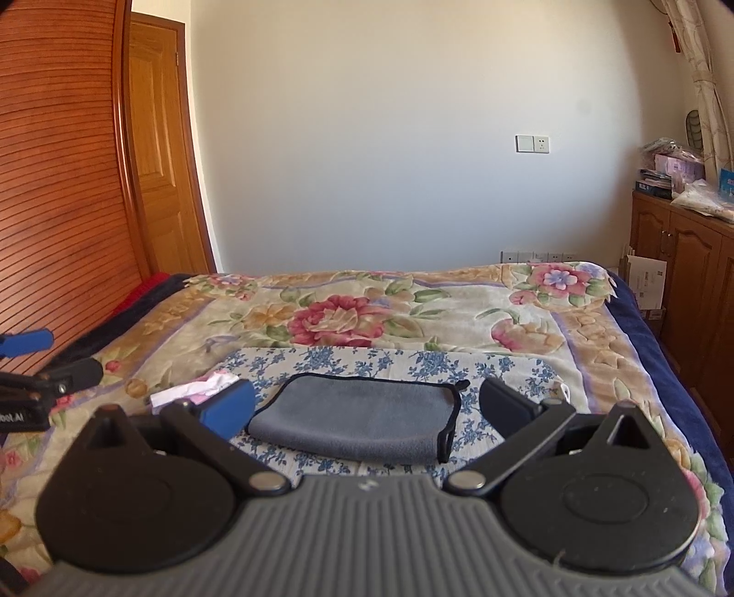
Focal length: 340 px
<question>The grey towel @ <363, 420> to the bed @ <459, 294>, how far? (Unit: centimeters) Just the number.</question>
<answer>53.0</answer>
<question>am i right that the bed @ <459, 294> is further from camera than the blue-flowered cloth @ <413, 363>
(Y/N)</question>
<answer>Y</answer>
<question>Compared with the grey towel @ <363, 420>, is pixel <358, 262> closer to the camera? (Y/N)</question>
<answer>N</answer>
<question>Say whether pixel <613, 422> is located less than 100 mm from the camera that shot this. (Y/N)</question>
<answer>Y</answer>
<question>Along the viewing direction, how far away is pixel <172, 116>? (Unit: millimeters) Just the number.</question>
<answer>1582</answer>
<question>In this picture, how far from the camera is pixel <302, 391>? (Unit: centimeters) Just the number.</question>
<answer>56.4</answer>
